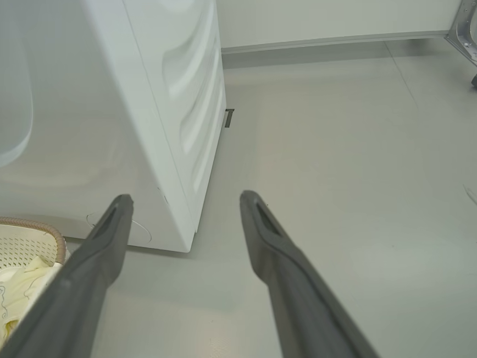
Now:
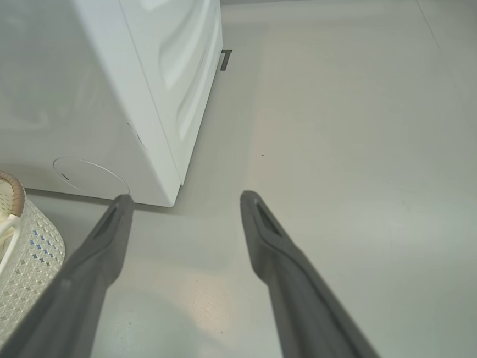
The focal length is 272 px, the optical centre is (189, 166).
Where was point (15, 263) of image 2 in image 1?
hidden
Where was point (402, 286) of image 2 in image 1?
[395, 323]
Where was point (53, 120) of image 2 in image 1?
[95, 183]
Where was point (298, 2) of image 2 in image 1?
[291, 66]
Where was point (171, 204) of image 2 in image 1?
[188, 249]
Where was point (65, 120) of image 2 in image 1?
[105, 183]
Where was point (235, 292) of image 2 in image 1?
[247, 331]
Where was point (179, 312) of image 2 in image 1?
[197, 351]
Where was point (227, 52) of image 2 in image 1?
[230, 111]
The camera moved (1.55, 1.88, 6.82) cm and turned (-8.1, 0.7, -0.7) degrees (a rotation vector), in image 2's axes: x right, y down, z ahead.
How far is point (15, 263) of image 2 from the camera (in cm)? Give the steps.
Same point in image 1: hidden, so can't triangulate
Depth ≈ 29.8 cm
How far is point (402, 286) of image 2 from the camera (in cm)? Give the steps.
Same point in image 1: (395, 323)
Lens distortion: too large to triangulate
Depth ≈ 31.8 cm
